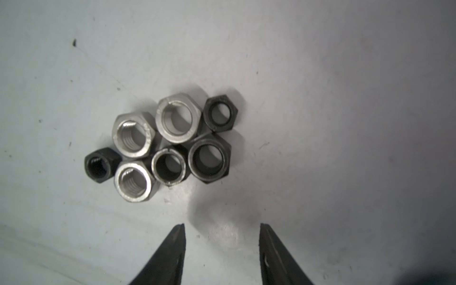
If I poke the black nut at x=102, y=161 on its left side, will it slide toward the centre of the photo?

Yes

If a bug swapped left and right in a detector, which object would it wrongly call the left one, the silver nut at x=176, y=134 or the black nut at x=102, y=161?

The silver nut

